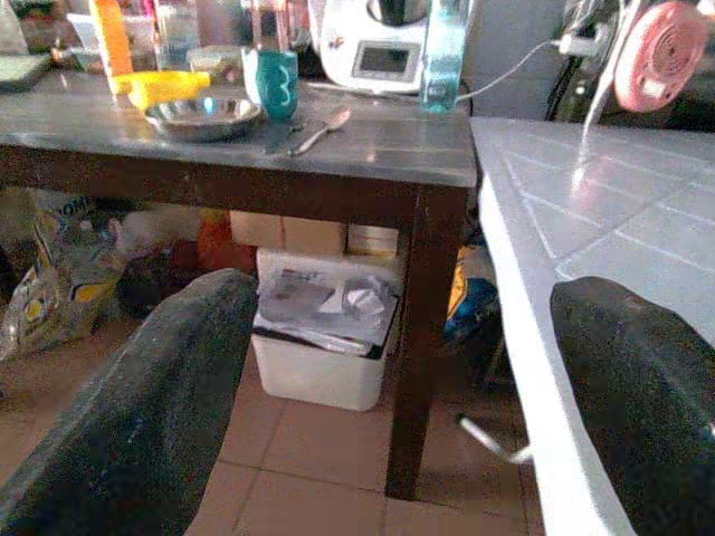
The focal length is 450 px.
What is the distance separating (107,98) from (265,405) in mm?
749

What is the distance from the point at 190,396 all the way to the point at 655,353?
7.2 cm

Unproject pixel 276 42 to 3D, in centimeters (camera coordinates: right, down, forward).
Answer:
(-17.6, -48.7, 100.7)

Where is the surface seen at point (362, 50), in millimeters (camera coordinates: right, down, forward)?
(14, -410, 879)

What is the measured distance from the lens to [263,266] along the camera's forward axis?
118.0 cm

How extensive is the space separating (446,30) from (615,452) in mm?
772

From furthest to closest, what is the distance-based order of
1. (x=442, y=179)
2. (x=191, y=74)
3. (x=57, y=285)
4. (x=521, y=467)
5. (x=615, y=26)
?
(x=57, y=285) → (x=521, y=467) → (x=615, y=26) → (x=191, y=74) → (x=442, y=179)

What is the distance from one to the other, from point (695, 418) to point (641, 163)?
63.4 cm

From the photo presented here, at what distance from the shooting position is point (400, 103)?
0.831 m

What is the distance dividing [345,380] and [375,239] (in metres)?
0.362

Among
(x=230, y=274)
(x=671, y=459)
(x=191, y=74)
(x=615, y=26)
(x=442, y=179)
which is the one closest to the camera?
(x=671, y=459)

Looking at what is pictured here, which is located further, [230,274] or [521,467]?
[521,467]

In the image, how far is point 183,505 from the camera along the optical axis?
0.226ft

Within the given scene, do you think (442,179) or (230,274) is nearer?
(230,274)

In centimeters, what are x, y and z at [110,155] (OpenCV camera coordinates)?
(-32.6, -13.9, 59.7)

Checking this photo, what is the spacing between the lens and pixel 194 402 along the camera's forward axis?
0.235 feet

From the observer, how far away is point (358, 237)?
3.852ft

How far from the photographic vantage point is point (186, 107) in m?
0.659

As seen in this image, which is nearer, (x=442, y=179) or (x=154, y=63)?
(x=442, y=179)

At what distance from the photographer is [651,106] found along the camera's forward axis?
2.279 ft

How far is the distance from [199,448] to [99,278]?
1.363 metres

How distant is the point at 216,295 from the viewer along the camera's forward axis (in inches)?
3.33

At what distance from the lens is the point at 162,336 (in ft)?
0.231
